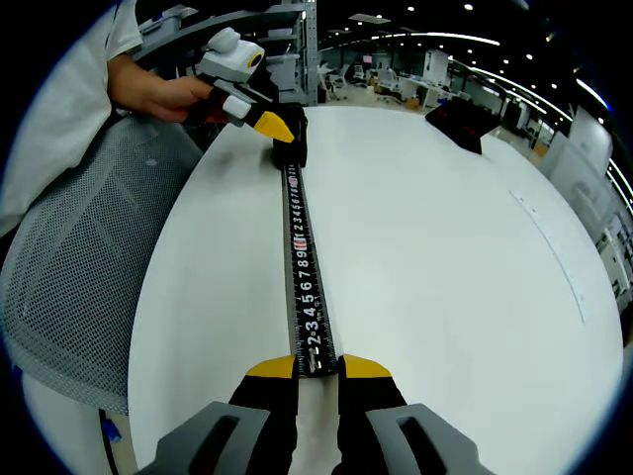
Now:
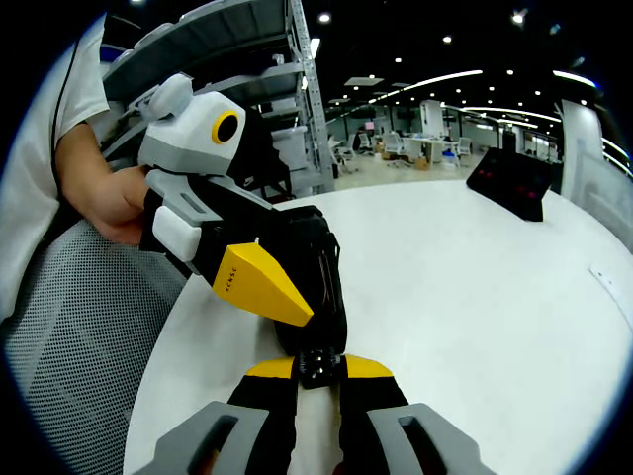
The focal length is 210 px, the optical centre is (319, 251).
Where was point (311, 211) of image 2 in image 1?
[294, 105]
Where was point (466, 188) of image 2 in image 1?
[424, 121]
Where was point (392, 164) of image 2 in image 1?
[382, 98]
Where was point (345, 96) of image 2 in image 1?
[347, 28]
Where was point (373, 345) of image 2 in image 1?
[319, 169]
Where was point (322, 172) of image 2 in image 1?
[308, 94]
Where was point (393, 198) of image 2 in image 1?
[357, 115]
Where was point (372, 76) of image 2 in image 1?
[379, 16]
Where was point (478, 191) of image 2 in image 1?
[433, 125]
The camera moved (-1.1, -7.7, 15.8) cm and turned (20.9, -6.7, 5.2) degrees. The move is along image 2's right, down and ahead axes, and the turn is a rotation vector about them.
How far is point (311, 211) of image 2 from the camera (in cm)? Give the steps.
In image 1: (294, 105)
Lens distortion: too large to triangulate
Depth ≈ 15.3 cm
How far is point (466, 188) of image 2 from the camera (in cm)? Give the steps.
In image 1: (424, 121)
Lens distortion: too large to triangulate
Depth ≈ 40.3 cm
